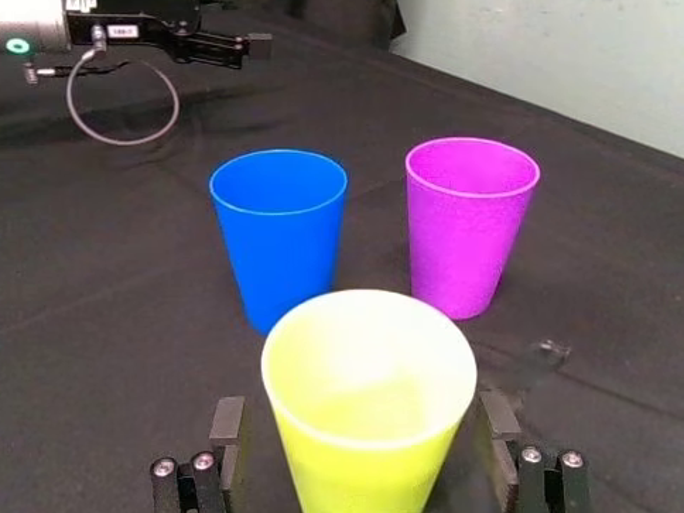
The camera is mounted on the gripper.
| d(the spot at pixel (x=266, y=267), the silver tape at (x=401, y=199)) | Silver tape not visible |
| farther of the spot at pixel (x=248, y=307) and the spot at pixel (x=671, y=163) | The spot at pixel (x=671, y=163) |
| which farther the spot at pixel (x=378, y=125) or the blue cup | The spot at pixel (x=378, y=125) |
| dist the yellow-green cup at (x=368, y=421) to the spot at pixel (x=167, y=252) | 8 in |
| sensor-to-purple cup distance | 10 in |
